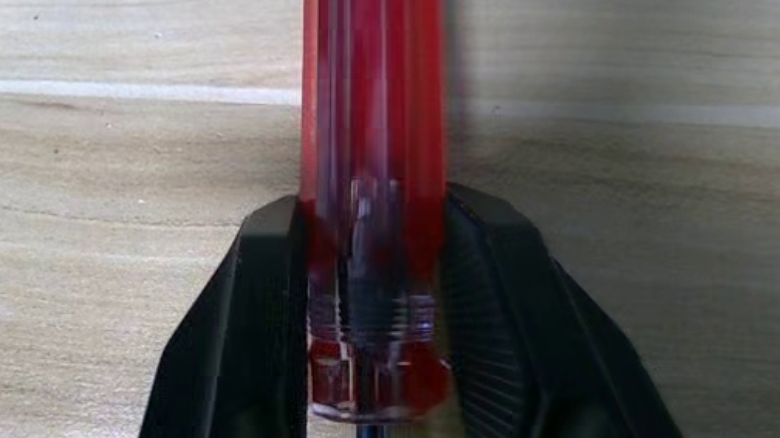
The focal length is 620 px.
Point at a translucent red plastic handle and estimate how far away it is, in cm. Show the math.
Pixel: (372, 75)
Endpoints: (301, 146), (444, 144)
Span in the image = √((444 − 301)² + (146 − 144)²) = 143 px
True span ≈ 2.2 cm
Depth = focal length × true span ÷ span in the image = 620 × 2.2 ÷ 143 = 9.5 cm
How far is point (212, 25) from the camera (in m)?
0.126
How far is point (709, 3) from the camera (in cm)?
11.3
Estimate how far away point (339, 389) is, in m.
0.088
